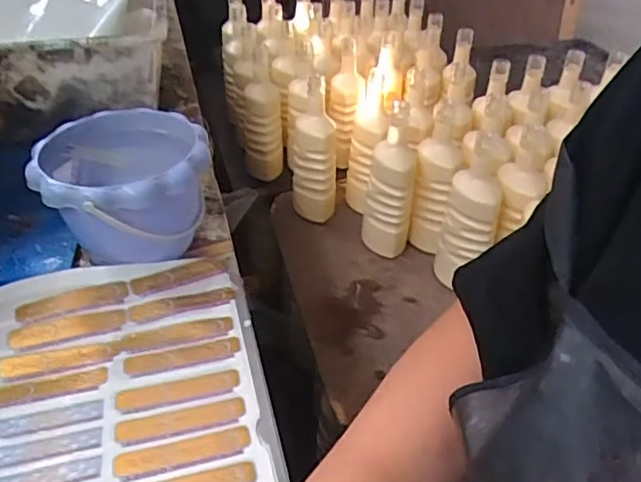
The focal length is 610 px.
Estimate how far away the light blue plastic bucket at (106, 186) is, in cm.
57.5
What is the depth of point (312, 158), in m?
1.012
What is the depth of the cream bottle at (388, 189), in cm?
97.3
